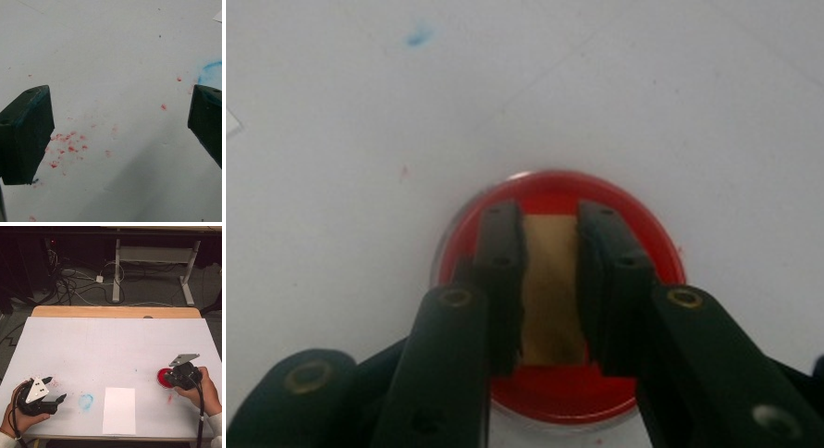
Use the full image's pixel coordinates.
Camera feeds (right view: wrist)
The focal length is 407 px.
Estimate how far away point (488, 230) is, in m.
0.091
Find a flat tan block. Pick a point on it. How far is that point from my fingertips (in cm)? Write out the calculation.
Where the fingertips would meet: pixel (545, 255), depth ~ 11.2 cm
Flat tan block: pixel (550, 288), depth ~ 9.5 cm
Ahead = object depth - fingertip depth = 9.5 - 11.2 = -1.7 cm
Right of the fingertips ~ 0.0 cm
Down from the fingertips ~ 0.7 cm
Total distance = sqrt(ahead**2 + right**2 + down**2) = sqrt((-1.7)**2 + 0.0**2 + 0.7**2) = 1.8 cm
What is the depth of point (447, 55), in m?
0.160
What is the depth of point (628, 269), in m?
0.076
